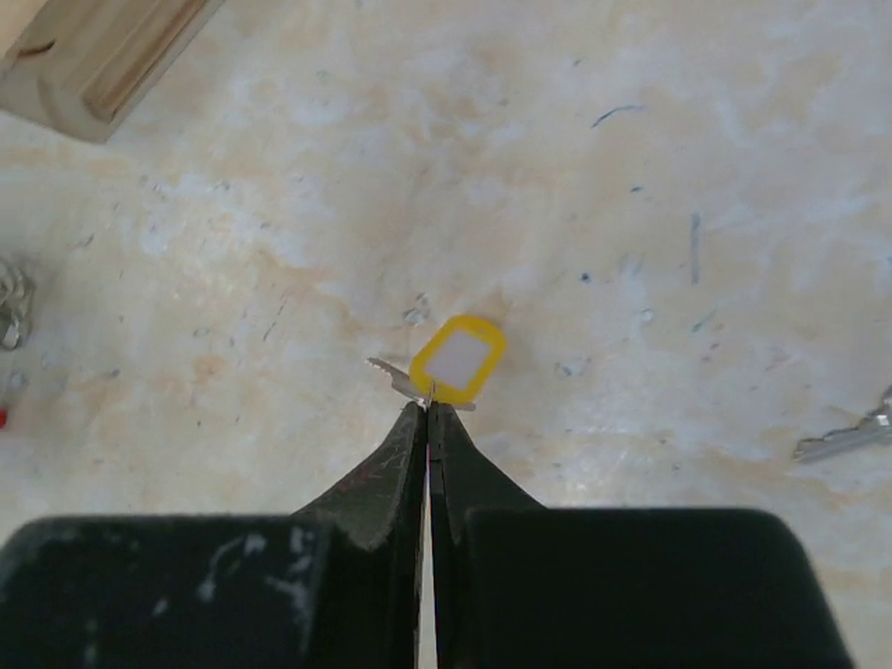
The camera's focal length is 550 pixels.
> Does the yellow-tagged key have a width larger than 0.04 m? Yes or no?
no
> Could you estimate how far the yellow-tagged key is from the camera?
around 0.199 m
